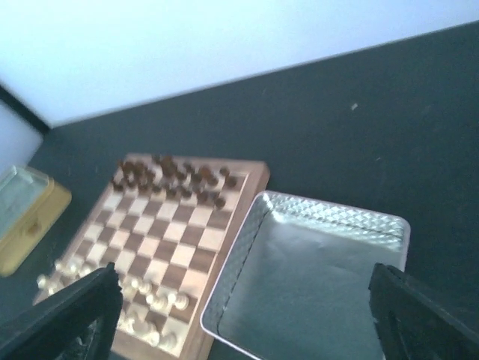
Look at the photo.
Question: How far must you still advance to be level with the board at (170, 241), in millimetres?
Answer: about 253 millimetres

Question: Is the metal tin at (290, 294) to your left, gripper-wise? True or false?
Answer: false

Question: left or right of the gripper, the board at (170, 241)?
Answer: left

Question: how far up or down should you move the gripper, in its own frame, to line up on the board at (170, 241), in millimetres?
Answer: down: 180 millimetres

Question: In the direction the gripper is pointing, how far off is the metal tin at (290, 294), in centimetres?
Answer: about 16.9 centimetres

